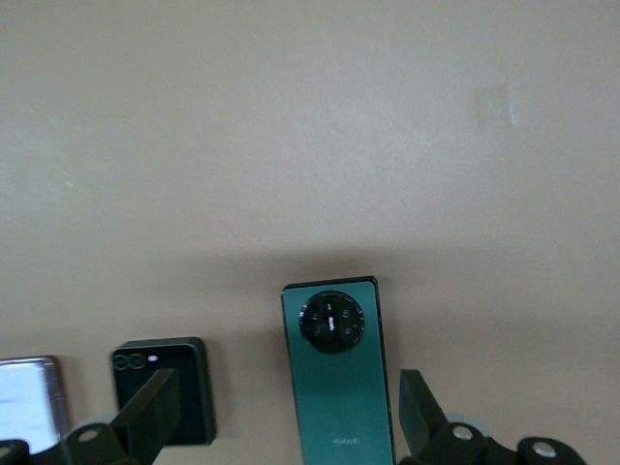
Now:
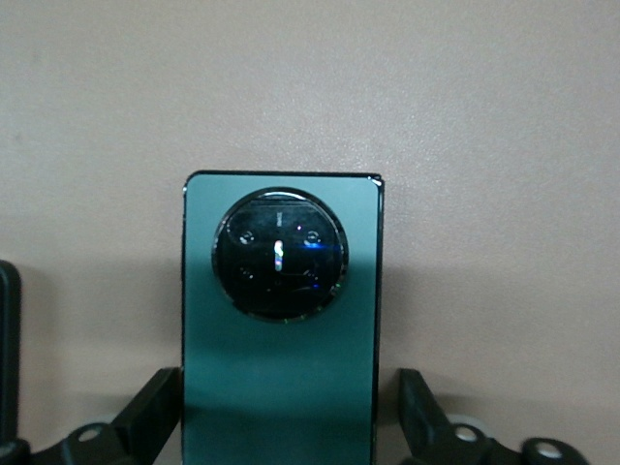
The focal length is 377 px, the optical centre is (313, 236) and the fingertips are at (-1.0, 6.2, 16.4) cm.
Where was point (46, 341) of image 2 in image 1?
[222, 377]
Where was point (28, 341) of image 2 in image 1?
[214, 378]
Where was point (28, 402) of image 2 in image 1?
[219, 411]
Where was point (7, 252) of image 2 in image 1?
[196, 333]
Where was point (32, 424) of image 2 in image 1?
[224, 424]
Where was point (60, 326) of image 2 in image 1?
[227, 368]
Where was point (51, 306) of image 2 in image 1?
[221, 357]
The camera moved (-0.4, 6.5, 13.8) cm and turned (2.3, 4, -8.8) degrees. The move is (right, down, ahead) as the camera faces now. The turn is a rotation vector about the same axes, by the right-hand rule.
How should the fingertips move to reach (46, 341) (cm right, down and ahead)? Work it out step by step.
In image 1: (222, 377)
Lens distortion: small
Corrected for the turn = (222, 377) rotated by (-2.3, -4, 8.8) degrees = (169, 379)
Disparity in x = 169 - 46 = 123 px
Pixels from centre = 169 - 313 = -144 px
Depth = (focal length · move right - pixels from centre · move ahead) / disparity = (377 · (-0.4) - (-144) · 13.8) / 123 = (-150.8 - (-1987.2)) / 123 = 1836.4 / 123 = 14.9 cm
Right of the camera ≈ -10.7 cm
Down from the camera ≈ 4.2 cm
Offset = (right, down, depth) - fingertips = (-10.7, 4.2, 14.9) - (-1.0, 6.2, 16.4) = (-9.7, -2.0, -1.5) cm
Would the fingertips close on that exact spot? no
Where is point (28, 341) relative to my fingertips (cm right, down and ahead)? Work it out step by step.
In image 1: (214, 378)
Lens distortion: small
Corrected for the turn = (214, 378) rotated by (-2.3, -4, 8.8) degrees = (161, 379)
Disparity in x = 161 - 28 = 133 px
Pixels from centre = 161 - 313 = -152 px
Depth = (focal length · move right - pixels from centre · move ahead) / disparity = (377 · (-0.4) - (-152) · 13.8) / 133 = (-150.8 - (-2097.6)) / 133 = 1946.8 / 133 = 14.6 cm
Right of the camera = (x - centre x) · depth / focal length = (28 - 313) · 14.6 / 377 = -11.0 cm
Down from the camera = (y - centre y) · depth / focal length = (341 - 236) · 14.6 / 377 = 4.1 cm
Offset = (right, down, depth) - fingertips = (-11.0, 4.1, 14.6) - (-1.0, 6.2, 16.4) = (-10.0, -2.1, -1.8) cm
Would the fingertips close on that exact spot? no
